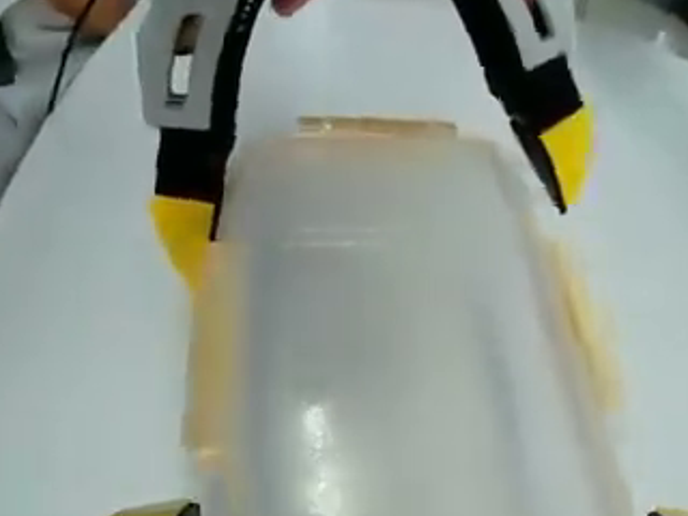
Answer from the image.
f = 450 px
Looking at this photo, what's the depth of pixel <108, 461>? 159 millimetres.
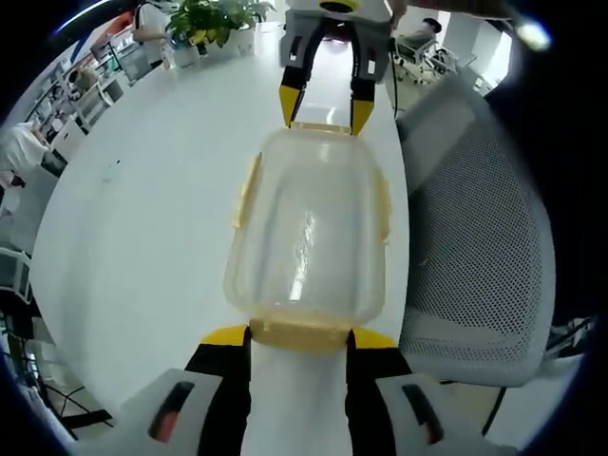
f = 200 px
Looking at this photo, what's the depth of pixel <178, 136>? 315 millimetres.
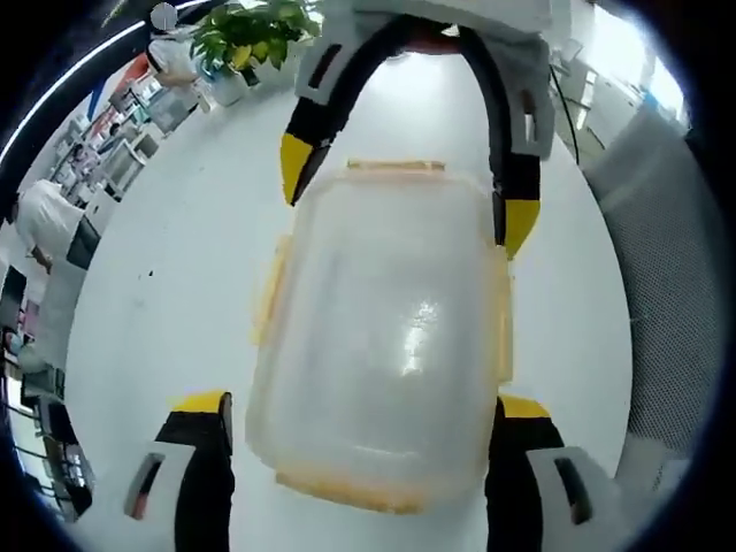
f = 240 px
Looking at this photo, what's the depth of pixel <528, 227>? 105 millimetres.
